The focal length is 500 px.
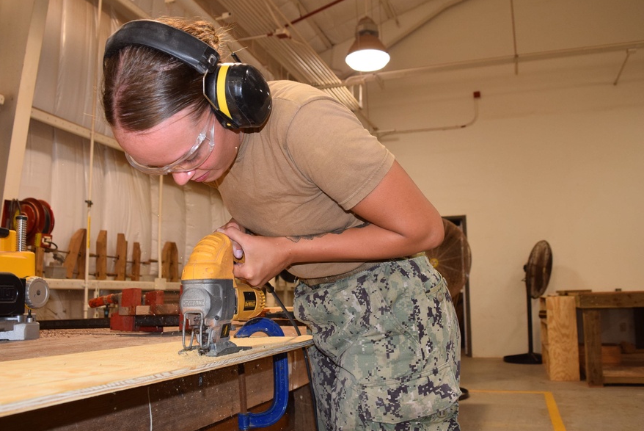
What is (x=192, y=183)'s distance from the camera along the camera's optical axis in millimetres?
5678

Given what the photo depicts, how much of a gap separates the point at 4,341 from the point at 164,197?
3.75m

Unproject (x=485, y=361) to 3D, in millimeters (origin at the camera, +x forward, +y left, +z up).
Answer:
(7022, -2272, -2034)

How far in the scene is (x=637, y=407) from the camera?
153 inches

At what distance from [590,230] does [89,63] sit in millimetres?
6672

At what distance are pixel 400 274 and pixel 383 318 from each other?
121 millimetres

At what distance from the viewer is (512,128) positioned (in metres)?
7.76

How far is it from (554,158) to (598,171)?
2.03ft

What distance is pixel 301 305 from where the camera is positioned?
4.51 feet

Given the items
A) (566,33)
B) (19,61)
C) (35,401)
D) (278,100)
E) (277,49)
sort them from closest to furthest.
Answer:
(35,401)
(278,100)
(19,61)
(277,49)
(566,33)

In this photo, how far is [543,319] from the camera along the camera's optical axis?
6.21 metres

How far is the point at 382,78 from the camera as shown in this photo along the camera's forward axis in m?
6.97

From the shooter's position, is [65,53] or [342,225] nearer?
[342,225]

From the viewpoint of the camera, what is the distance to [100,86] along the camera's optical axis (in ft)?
3.47

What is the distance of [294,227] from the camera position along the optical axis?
1219mm

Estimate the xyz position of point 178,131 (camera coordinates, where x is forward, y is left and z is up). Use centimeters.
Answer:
(101, 29, 17)

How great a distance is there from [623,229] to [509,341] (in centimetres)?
221

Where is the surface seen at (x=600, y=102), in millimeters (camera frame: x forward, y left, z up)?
(7429, -4050, 1643)

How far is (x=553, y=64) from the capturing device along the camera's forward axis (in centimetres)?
769

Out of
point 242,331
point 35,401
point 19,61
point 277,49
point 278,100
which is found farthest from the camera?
point 277,49

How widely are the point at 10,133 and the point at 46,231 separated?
2.37ft

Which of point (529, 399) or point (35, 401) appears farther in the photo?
point (529, 399)

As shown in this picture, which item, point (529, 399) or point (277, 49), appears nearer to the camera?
point (529, 399)
